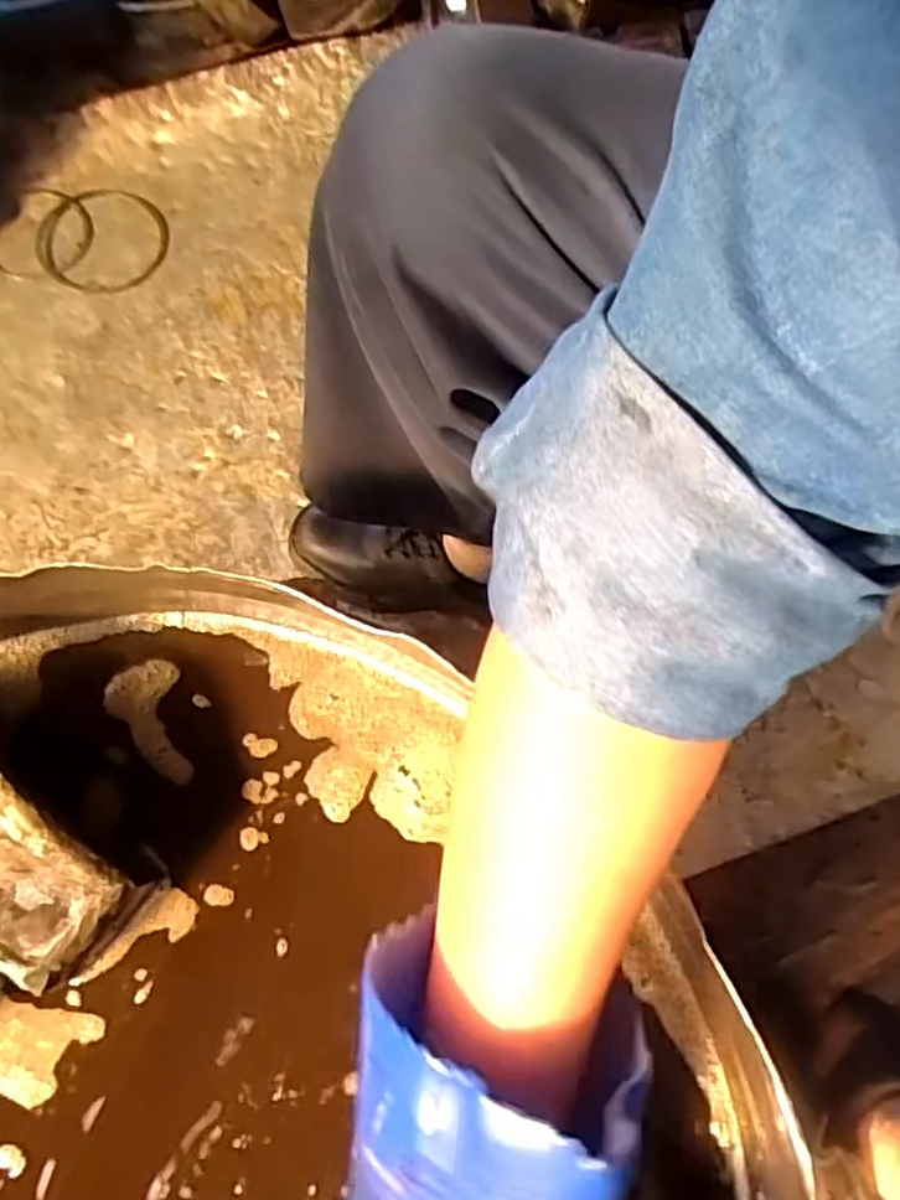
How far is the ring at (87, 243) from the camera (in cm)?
90.1
